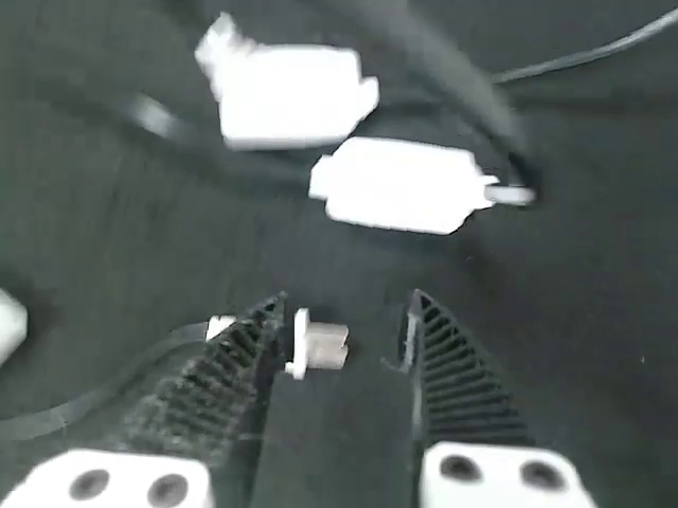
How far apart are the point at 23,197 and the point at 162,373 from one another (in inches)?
3.37

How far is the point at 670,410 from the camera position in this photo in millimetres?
204

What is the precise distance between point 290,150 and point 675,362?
0.184 m

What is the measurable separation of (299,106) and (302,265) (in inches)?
2.40

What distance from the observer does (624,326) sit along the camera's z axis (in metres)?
0.202

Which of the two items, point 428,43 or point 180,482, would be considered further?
point 428,43

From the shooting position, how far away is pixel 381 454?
19.4 cm

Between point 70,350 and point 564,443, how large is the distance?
0.201 metres

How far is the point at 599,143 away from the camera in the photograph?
202 millimetres

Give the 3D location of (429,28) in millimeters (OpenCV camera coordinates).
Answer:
(39, -89, 197)

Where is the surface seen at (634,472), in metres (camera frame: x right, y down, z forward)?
(0.127, 0.095, 0.202)

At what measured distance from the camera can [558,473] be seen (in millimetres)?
74

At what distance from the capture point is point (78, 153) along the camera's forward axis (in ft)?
0.612

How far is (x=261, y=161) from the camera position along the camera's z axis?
191mm

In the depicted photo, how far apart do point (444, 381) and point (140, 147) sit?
149 mm

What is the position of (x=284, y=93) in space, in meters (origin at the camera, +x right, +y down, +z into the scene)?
(-0.017, -0.055, 0.172)

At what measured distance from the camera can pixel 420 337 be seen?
110 mm

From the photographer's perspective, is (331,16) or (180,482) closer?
(180,482)

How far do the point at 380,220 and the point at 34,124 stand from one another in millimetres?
138

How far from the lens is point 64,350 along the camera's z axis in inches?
7.29
